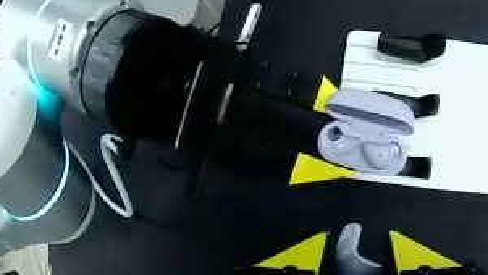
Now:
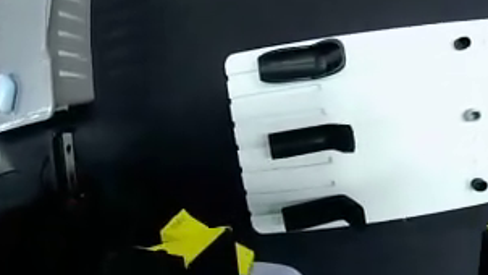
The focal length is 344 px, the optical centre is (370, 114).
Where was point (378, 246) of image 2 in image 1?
[427, 211]
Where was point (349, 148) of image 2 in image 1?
[433, 112]
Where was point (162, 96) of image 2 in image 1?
[283, 46]
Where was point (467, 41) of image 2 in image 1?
out of view
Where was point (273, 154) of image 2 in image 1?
hidden
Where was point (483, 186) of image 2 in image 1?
out of view
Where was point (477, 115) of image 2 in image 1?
out of view
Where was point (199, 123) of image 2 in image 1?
[309, 74]
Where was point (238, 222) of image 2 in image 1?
hidden
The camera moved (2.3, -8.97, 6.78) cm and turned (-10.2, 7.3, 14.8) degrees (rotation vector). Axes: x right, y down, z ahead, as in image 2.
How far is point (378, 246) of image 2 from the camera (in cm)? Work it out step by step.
Match in image 1: (427, 211)
Lens distortion: too large to triangulate
Depth by eye ≈ 28.2 cm
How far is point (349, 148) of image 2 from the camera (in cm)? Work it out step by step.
Match in image 1: (433, 112)
Lens distortion: small
Without the rotation = (433, 112) rotated by (10.2, -7.3, -14.8) degrees = (379, 41)
Disparity in y = 41 − 148 = -107 px
Pixels from centre = 41 − 114 = -73 px
Depth = (focal length × move down − pixels from centre × move ahead) ÷ disparity = (344 × (-8.97) − (-73) × 6.78) ÷ (-107) = (-3085.68 − (-494.94)) ÷ (-107) = -2590.74 ÷ (-107) = 24.2 cm
